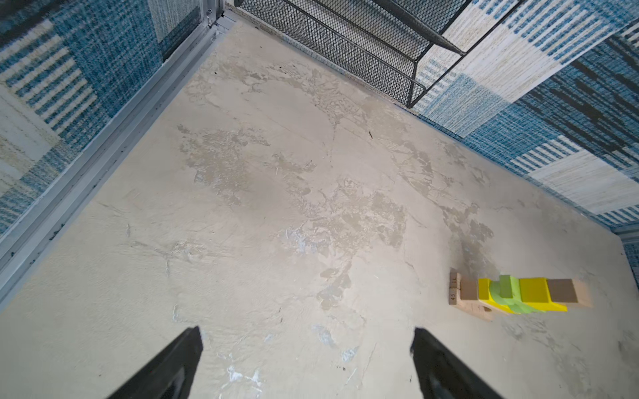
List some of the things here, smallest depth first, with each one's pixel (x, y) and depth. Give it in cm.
yellow toy block: [535, 293]; 28.6 cm
green toy block: [506, 292]; 30.4 cm
yellow toy block: [484, 295]; 32.6 cm
brown wooden block: [469, 289]; 35.1 cm
brown wooden block: [475, 309]; 35.8 cm
brown wooden block: [455, 278]; 37.4 cm

